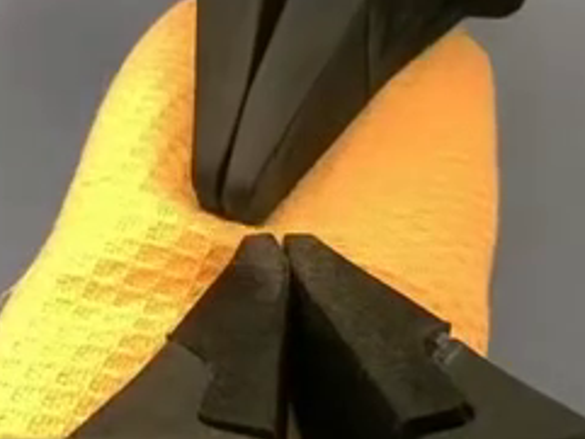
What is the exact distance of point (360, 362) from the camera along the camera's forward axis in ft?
0.24

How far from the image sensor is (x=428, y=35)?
5.08 inches

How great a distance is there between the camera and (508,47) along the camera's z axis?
22.7 centimetres

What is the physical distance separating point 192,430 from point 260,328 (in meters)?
0.02

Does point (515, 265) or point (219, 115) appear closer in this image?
point (219, 115)

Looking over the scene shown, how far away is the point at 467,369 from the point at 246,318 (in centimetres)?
2.2

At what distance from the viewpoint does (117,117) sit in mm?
119

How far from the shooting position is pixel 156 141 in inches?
4.43

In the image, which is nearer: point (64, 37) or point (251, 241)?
point (251, 241)

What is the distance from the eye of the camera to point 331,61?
0.352 ft

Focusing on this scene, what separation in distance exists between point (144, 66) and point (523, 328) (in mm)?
96

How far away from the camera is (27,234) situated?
0.529 ft

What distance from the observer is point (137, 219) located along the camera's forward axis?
103 mm

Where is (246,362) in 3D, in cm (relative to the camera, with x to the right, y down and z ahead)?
(-0.4, 1.3, 7.1)

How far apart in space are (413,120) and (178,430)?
0.246 ft

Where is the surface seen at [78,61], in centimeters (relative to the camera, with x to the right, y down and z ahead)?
(-5.5, -4.0, 19.5)

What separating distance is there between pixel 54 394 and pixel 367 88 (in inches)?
2.40

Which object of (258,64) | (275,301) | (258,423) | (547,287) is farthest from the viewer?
(547,287)

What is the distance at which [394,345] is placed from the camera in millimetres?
75

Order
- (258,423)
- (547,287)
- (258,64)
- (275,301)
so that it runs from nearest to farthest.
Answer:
(258,423) < (275,301) < (258,64) < (547,287)

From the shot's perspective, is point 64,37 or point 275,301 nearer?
point 275,301

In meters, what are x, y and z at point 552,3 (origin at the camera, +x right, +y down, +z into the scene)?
(0.078, -0.066, 0.244)

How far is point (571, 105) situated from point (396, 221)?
0.410 feet
